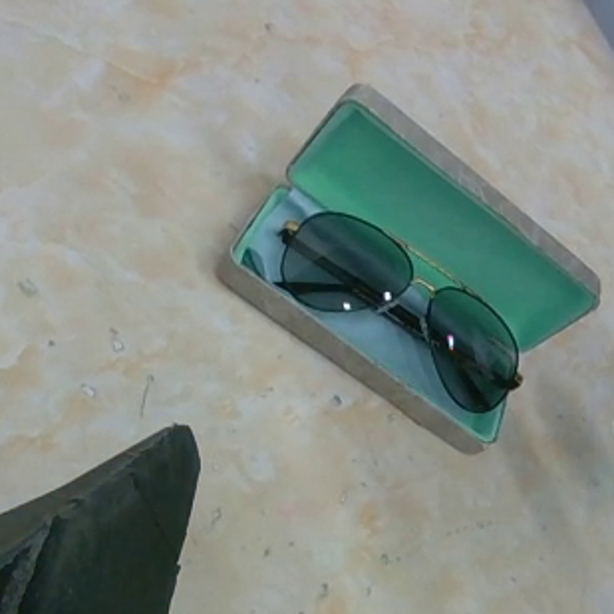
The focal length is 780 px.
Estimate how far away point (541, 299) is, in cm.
39.8
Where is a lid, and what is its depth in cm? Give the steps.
Pixel: (370, 163)
Edges: (320, 127), (572, 321)
Apparent span = sqrt((572 - 320)^2 + (321 - 127)^2) = 318 px
Real span: about 15.8 cm
Depth = focal length * real span / apparent span = 780 * 15.8 / 318 = 38.8 cm
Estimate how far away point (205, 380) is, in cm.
32.7
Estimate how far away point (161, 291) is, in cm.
33.4
